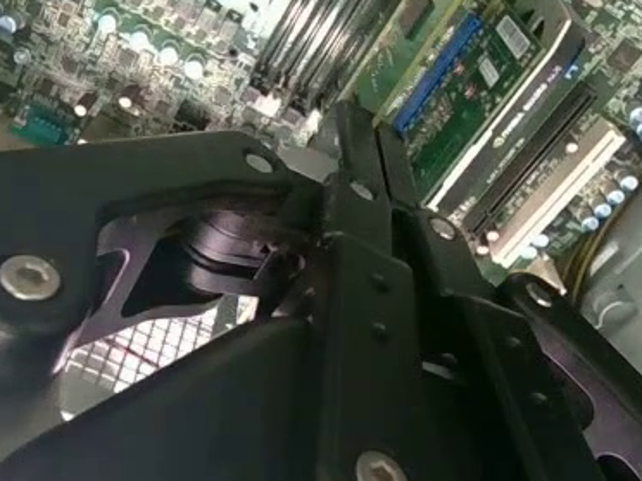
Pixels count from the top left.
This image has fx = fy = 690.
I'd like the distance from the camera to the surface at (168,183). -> 0.101 m
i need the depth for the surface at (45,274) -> 0.075 m
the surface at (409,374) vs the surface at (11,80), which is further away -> the surface at (11,80)
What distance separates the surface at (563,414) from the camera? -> 0.089 m
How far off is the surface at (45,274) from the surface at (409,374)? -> 0.043 m
